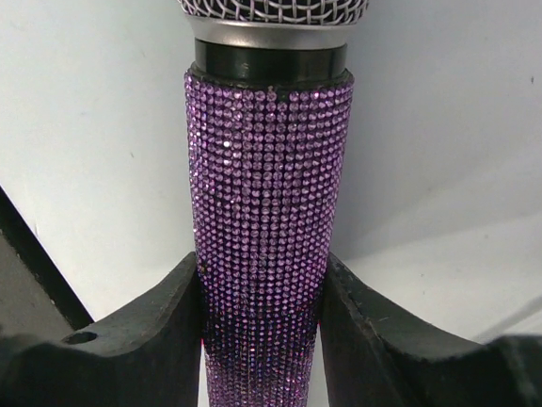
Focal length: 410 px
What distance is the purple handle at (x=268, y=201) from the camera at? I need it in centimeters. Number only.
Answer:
9.6
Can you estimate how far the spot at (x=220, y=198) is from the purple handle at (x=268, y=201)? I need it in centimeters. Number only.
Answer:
1.2
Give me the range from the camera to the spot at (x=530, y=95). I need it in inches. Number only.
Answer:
5.1
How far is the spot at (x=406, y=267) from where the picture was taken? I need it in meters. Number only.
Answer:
0.157
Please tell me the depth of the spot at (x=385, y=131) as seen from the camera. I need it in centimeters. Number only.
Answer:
13.2
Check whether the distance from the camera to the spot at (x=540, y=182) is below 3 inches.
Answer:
No.
